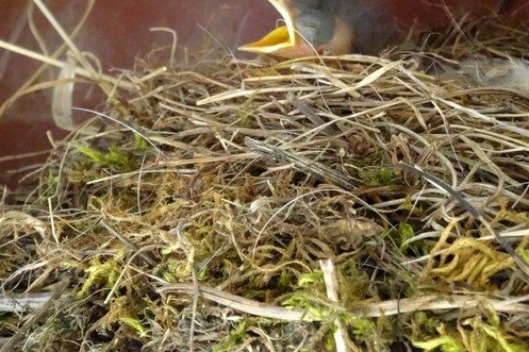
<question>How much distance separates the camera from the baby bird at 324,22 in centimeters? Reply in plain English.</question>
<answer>I'd estimate 24.0 cm.</answer>
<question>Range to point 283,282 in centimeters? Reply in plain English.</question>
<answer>The depth is 19.5 cm.</answer>
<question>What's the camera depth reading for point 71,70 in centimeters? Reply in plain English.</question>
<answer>Around 25.2 cm.</answer>
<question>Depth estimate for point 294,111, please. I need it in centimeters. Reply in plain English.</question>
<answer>Looks like 22.1 cm.</answer>
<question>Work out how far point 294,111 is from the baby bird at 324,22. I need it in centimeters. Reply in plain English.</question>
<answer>Just about 2.8 cm.</answer>
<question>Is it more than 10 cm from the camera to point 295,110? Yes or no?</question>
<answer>yes</answer>
